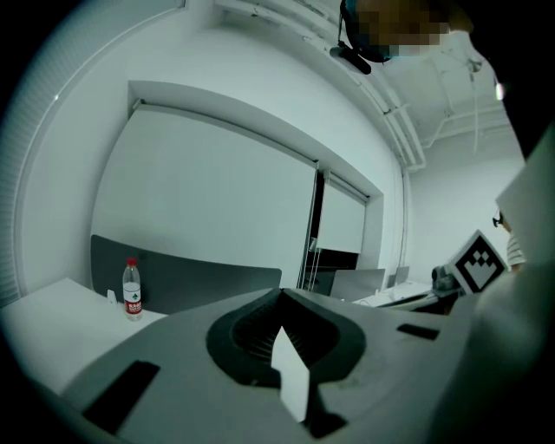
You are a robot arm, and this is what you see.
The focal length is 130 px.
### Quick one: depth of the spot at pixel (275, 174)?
773 mm

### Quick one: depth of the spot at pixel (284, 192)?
799 mm

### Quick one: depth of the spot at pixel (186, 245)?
553 mm

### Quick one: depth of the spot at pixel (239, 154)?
676 mm

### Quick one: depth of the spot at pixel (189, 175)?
560 mm

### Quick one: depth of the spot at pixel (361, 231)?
1312 mm

